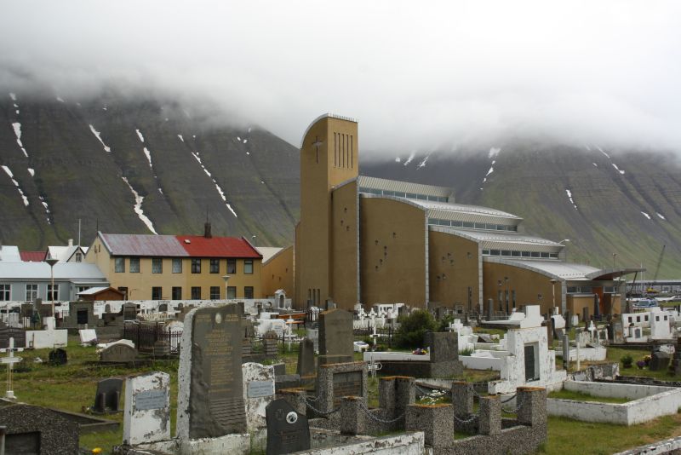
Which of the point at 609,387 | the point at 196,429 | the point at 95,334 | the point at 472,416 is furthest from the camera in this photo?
the point at 95,334

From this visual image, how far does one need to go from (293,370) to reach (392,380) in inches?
387

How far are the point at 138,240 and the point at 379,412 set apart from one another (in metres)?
51.1

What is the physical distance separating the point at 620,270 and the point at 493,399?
43509mm

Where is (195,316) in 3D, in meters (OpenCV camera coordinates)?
(-2.36, 1.45, 11.91)

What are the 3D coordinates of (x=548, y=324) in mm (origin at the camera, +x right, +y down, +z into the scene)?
(8655, 4018, 30453)

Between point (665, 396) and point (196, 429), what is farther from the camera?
point (665, 396)

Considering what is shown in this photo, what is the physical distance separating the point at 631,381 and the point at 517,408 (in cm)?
780

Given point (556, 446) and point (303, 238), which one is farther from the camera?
point (303, 238)

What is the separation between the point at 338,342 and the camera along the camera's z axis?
1967 cm

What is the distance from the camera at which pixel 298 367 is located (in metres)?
20.4

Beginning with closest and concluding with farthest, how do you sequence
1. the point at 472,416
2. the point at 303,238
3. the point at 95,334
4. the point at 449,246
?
the point at 472,416
the point at 95,334
the point at 449,246
the point at 303,238

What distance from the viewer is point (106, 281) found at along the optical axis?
58.3 m

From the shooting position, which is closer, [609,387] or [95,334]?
[609,387]

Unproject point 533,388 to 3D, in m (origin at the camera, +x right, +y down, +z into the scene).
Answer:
(3.61, 3.02, 13.71)

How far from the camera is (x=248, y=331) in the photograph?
109ft

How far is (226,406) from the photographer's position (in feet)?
40.1

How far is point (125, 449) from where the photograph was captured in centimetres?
1151

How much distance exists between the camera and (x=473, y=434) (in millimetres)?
13438

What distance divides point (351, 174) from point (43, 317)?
31.7m

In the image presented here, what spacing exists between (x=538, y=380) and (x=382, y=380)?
5902 millimetres

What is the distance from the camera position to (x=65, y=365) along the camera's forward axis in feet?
78.7

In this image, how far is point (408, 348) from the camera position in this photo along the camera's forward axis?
29.8m
